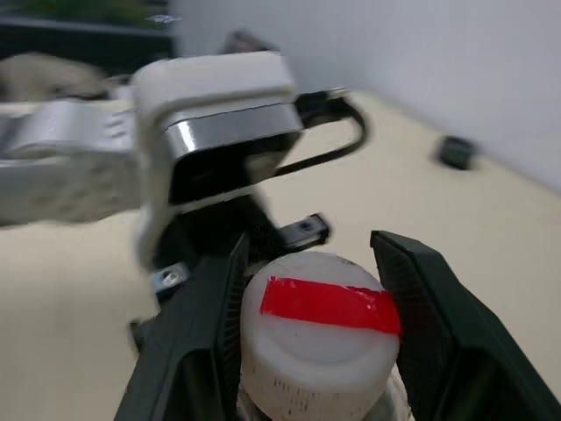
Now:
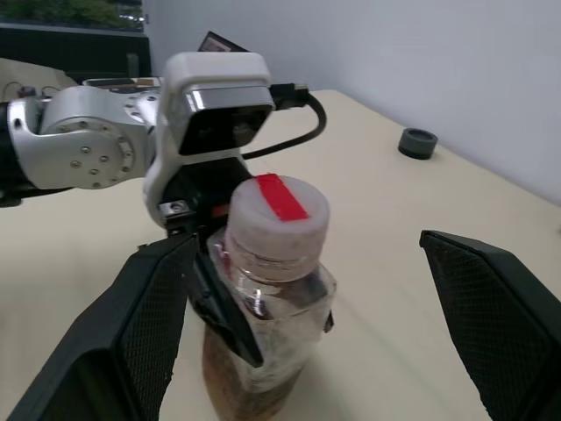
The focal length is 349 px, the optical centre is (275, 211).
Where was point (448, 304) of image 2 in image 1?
on the gripper
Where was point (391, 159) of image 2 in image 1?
[425, 169]
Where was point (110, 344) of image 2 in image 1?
on the gripper
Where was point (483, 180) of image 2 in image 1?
[531, 195]
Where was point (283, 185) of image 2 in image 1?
moved
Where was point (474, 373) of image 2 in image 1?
on the gripper
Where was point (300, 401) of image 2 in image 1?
out of view
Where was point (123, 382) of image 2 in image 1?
on the gripper
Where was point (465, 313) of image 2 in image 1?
on the gripper
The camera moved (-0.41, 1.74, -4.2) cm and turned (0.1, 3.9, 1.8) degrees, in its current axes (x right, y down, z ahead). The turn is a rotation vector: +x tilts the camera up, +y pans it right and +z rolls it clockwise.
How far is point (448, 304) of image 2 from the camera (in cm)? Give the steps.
Match in image 1: it moves with the camera, so can't triangulate
Estimated depth ≈ 9.0 cm
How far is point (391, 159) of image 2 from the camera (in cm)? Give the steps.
Match in image 1: (425, 169)
Lens distortion: small
Without the rotation = (425, 169) rotated by (-0.1, -3.9, -1.8) degrees = (396, 167)
Parallax in y = 167 - 159 = 8 px, too small to triangulate
Estimated depth ≈ 60.4 cm
